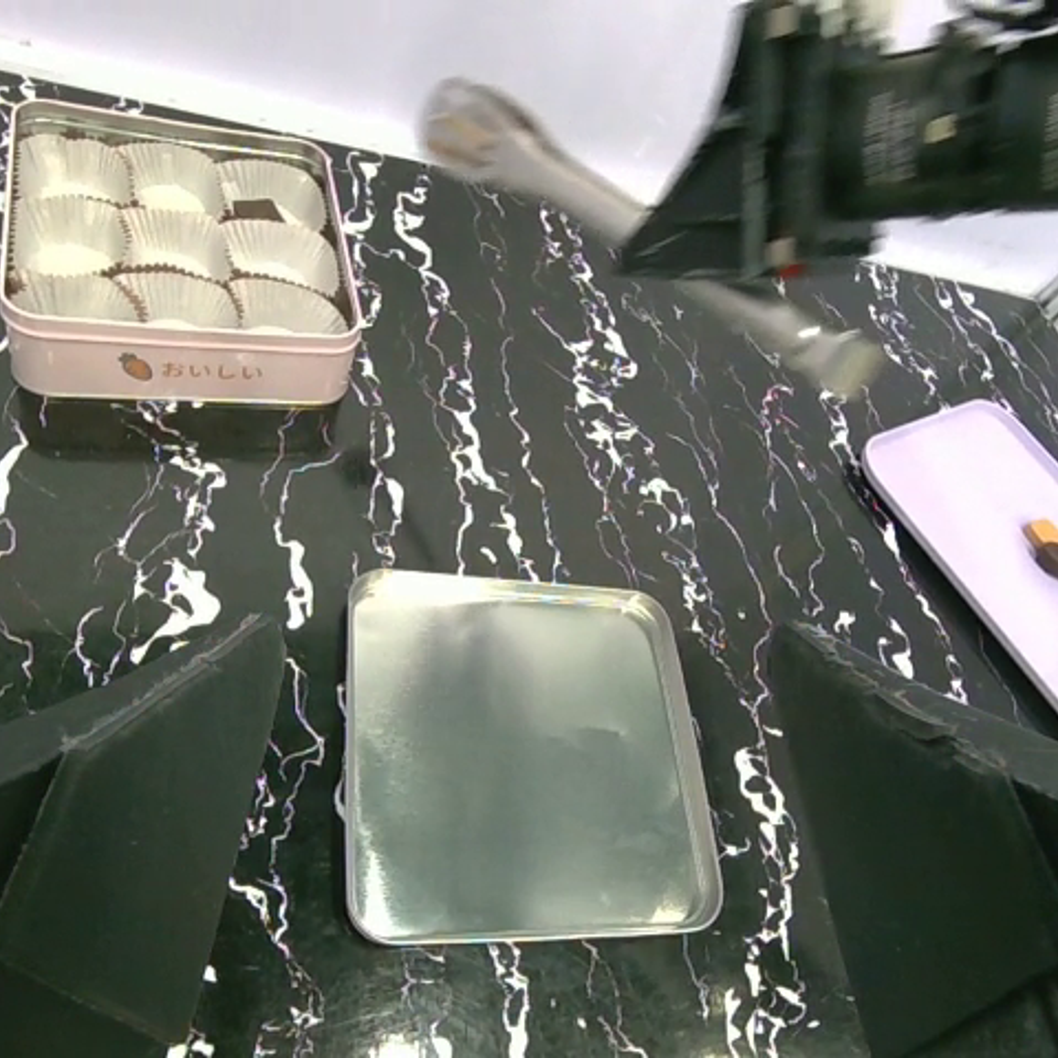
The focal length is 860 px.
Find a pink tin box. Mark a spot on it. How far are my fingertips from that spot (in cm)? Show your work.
Where the fingertips would meet: pixel (525, 648), depth ~ 14.9 cm
Pink tin box: pixel (84, 164), depth ~ 51.9 cm
Forward = object depth - fingertip depth = 51.9 - 14.9 = 37.0 cm
Right of the fingertips ~ -27.4 cm
Down from the fingertips ~ -24.7 cm
Total distance = sqrt(forward**2 + right**2 + down**2) = sqrt(37.0**2 + (-27.4)**2 + (-24.7)**2) = 52.2 cm
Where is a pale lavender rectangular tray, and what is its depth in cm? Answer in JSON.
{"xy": [962, 474], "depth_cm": 70.5}
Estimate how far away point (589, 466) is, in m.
0.567
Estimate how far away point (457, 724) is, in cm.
43.2
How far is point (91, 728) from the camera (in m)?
0.092
